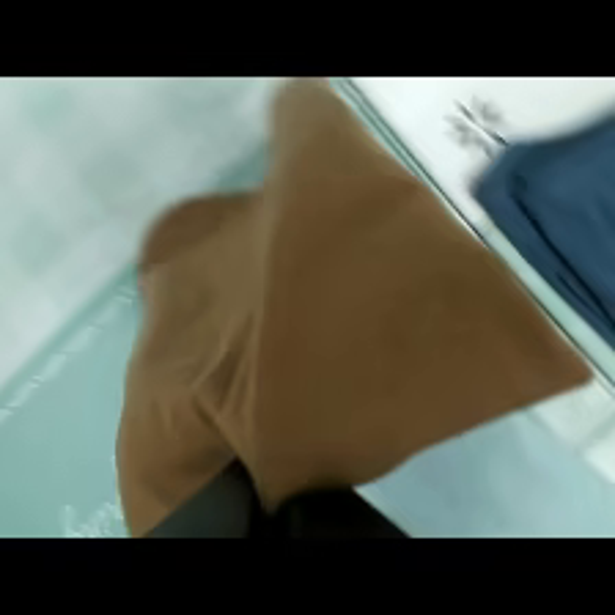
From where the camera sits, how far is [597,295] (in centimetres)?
44.2

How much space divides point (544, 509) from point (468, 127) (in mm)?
288

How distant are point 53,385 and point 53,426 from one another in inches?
1.40

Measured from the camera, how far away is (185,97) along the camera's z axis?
1.530ft

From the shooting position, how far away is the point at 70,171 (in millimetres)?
489

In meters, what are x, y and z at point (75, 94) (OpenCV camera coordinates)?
(-0.146, -0.189, 0.481)

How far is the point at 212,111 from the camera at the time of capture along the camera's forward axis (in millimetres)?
464

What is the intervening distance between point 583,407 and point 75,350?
1.288ft

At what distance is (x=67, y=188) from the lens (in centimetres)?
49.3

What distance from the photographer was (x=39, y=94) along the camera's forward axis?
1.594 ft

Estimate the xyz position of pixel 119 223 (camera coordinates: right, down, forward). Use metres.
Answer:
(-0.115, -0.092, 0.489)

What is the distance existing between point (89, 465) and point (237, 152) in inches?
11.09

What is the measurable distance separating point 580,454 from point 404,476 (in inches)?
5.06

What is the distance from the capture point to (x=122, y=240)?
0.491 m

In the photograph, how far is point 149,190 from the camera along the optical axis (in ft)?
1.577

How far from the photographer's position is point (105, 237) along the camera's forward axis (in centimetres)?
49.3

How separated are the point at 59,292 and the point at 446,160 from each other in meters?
0.313

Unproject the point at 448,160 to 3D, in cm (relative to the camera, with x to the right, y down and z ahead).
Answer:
(12.9, -12.8, 44.5)
